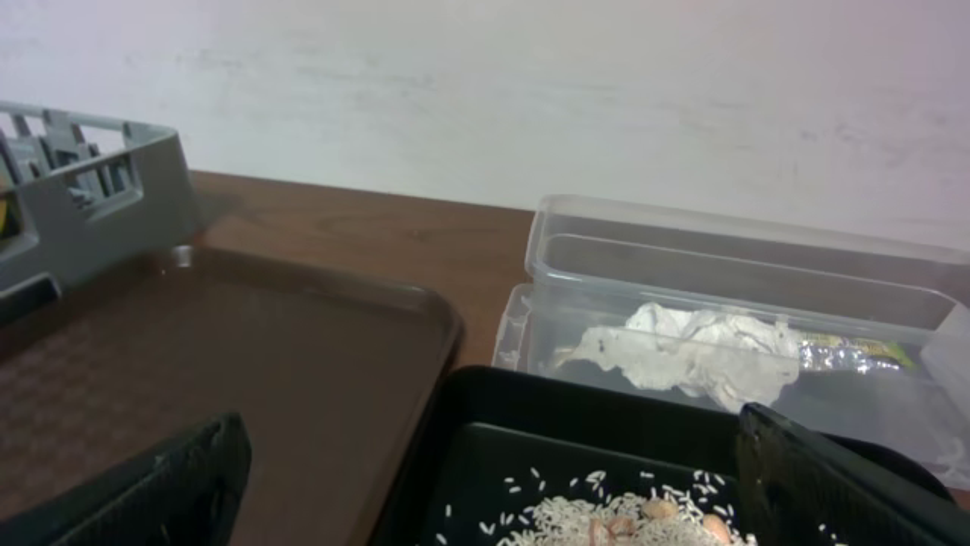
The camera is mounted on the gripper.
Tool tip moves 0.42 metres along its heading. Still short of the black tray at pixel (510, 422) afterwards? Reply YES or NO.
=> NO
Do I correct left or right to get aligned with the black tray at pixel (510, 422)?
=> Right
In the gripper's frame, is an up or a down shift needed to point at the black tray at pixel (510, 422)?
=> Down
